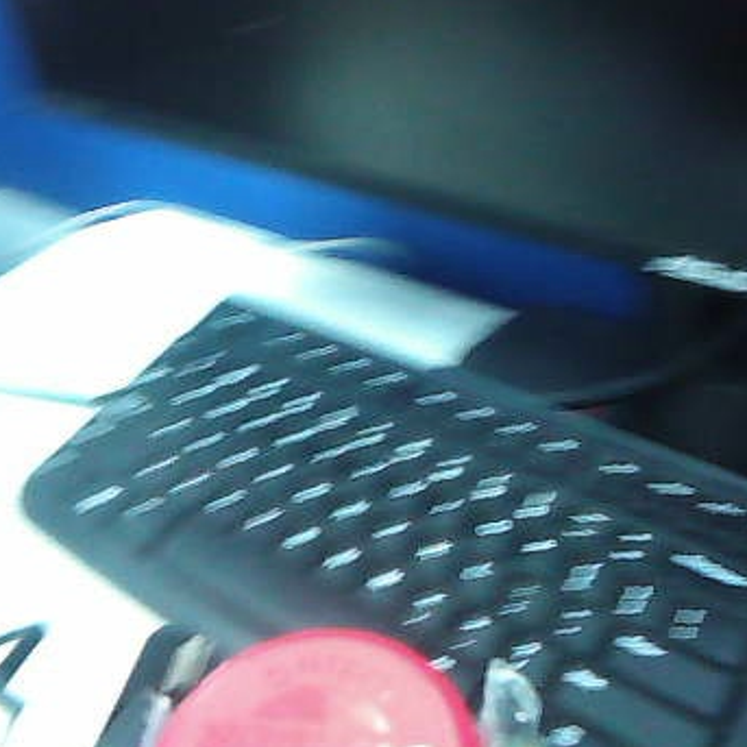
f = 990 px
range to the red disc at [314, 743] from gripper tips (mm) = 8
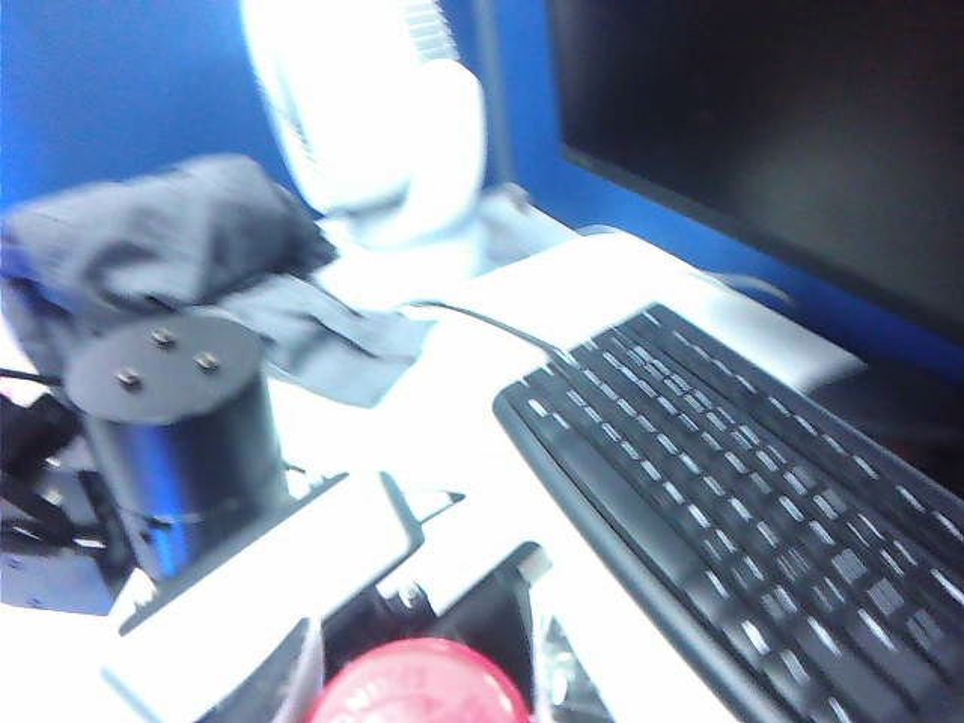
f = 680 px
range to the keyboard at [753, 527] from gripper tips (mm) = 294
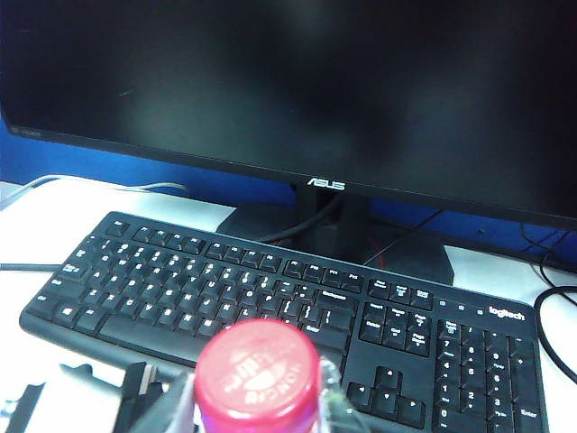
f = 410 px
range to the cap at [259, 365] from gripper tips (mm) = 3
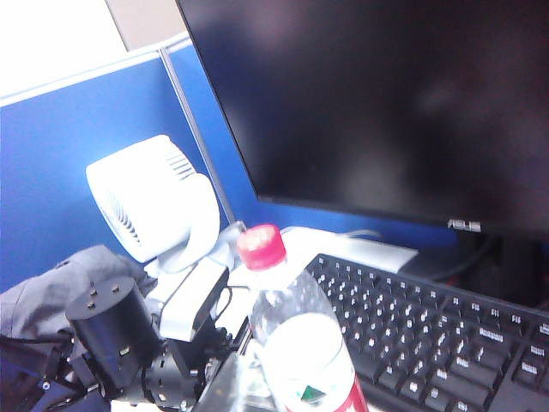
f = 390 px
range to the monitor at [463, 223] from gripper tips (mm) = 318
